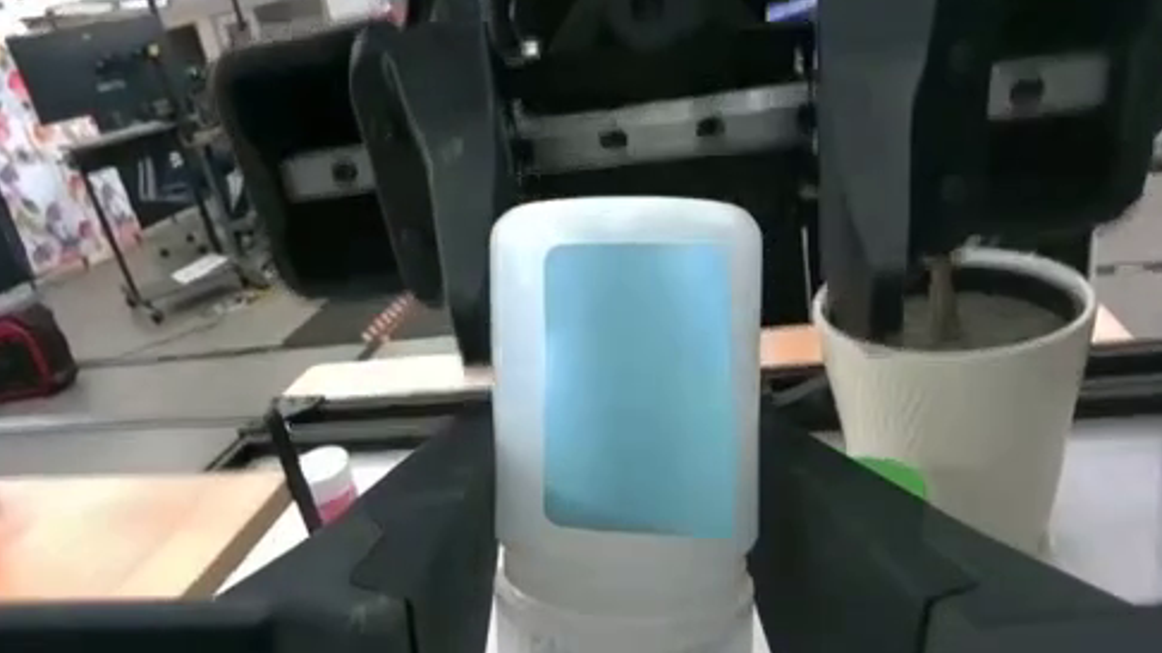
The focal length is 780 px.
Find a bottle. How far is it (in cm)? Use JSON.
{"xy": [627, 386], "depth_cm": 8.5}
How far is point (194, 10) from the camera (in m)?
4.652
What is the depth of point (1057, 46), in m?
0.142
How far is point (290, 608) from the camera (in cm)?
4.0
